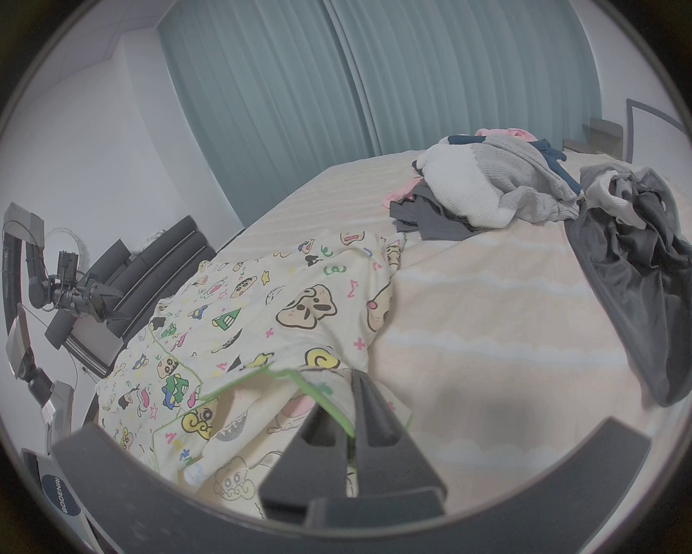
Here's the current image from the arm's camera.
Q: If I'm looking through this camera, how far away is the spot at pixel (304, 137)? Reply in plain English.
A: From the lens, the spot at pixel (304, 137) is about 116.2 cm away.
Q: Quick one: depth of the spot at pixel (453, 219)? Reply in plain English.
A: Looking through the camera, the spot at pixel (453, 219) is about 23.8 cm away.
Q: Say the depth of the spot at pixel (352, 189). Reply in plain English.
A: Along the camera's viewing axis, the spot at pixel (352, 189) is 51.8 cm out.
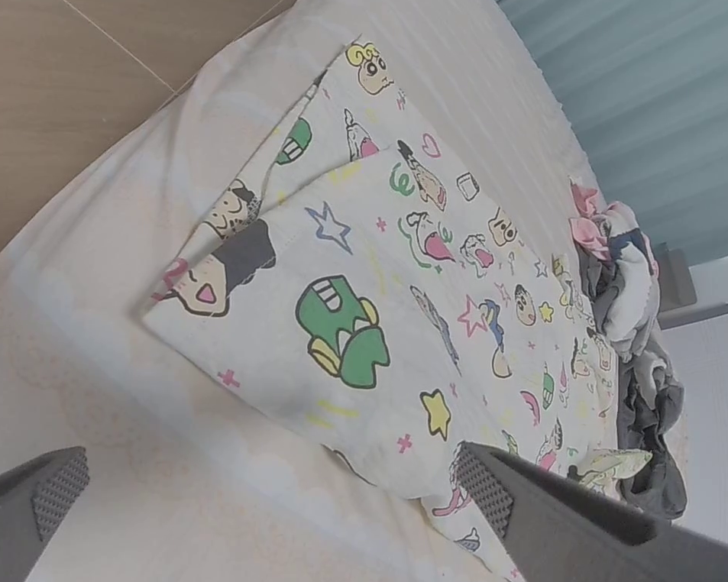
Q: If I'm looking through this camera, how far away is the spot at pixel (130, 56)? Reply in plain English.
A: From the lens, the spot at pixel (130, 56) is about 56.0 cm away.
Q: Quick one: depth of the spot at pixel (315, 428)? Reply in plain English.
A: Looking through the camera, the spot at pixel (315, 428) is about 14.9 cm away.
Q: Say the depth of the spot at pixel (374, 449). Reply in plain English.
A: Along the camera's viewing axis, the spot at pixel (374, 449) is 15.9 cm out.
